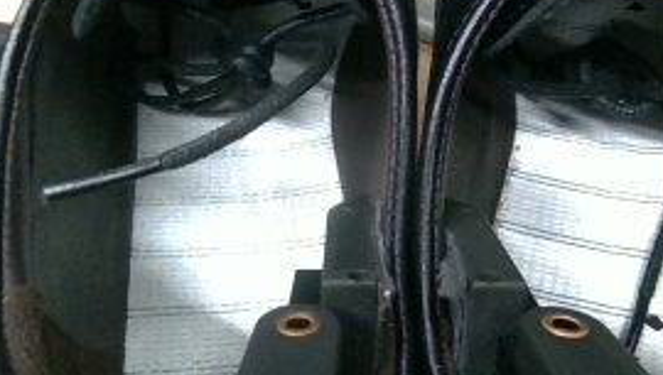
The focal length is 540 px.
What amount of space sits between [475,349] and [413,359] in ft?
0.03

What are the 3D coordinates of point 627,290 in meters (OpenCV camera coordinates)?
(0.106, 0.037, 0.186)

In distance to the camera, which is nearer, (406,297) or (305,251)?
(406,297)

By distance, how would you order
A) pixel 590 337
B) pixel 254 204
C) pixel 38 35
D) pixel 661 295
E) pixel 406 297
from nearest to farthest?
pixel 590 337 < pixel 406 297 < pixel 38 35 < pixel 661 295 < pixel 254 204

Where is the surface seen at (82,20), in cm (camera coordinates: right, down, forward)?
(-7.0, -4.7, 15.4)

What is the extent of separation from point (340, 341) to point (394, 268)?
0.02 m

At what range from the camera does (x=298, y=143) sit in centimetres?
22.5

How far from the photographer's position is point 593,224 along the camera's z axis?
195 mm

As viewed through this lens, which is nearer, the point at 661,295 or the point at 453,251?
the point at 453,251

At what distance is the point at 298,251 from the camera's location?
0.21 m

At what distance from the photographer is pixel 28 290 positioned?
0.11 metres

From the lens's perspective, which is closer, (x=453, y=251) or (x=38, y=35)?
(x=453, y=251)

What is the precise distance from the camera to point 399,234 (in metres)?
0.09

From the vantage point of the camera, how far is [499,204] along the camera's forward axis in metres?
0.20

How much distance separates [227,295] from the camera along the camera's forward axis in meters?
0.21

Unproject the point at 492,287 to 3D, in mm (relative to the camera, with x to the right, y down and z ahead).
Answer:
(24, 15, 77)

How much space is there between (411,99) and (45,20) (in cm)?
9.9

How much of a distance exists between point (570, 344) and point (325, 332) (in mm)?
32

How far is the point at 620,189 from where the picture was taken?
19.6 centimetres

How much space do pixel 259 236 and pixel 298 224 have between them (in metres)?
0.02

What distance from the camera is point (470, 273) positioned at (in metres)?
0.08

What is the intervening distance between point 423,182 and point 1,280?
8.3cm

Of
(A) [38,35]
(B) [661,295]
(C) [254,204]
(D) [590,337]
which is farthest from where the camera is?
(C) [254,204]
